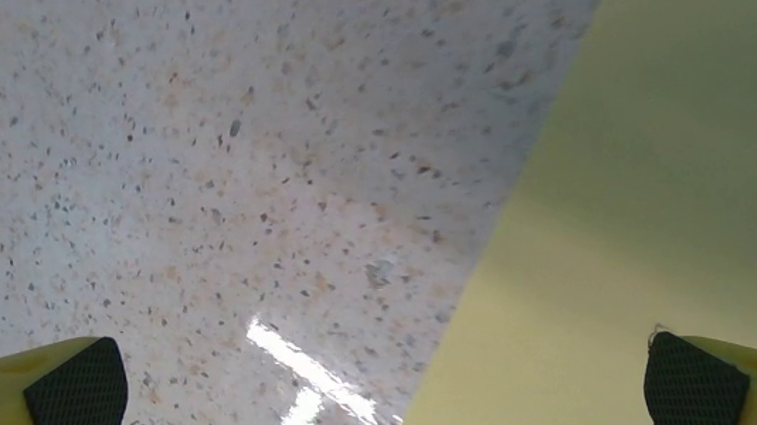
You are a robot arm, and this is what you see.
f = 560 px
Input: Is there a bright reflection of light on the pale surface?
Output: Yes, a bright white glare shows near the bottom of the pale surface.
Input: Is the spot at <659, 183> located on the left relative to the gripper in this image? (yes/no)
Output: no
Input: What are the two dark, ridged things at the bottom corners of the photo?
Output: They are the tips of the gripper's fingers.
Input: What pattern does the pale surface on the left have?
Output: It is covered in scattered grey, brown and tan speckles.
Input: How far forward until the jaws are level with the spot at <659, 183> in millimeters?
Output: ~52 millimetres
